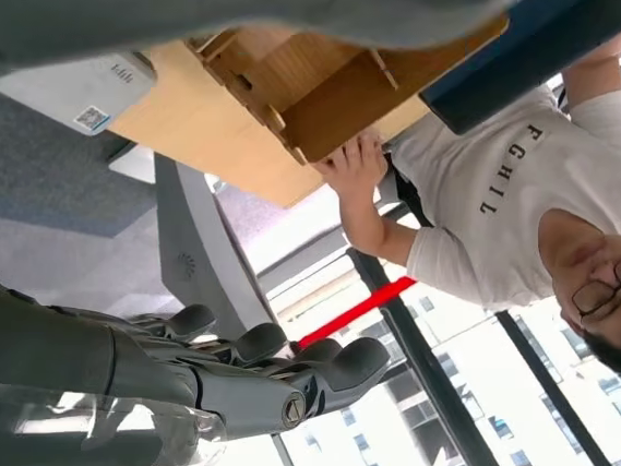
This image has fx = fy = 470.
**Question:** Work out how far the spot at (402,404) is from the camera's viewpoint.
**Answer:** approx. 3.87 m

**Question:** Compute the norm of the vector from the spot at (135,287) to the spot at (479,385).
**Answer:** approx. 2.67 m

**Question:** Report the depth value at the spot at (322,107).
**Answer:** approx. 0.41 m

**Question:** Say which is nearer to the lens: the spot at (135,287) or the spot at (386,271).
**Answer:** the spot at (135,287)

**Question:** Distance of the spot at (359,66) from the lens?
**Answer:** approx. 0.41 m

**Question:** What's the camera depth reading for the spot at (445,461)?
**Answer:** approx. 3.72 m

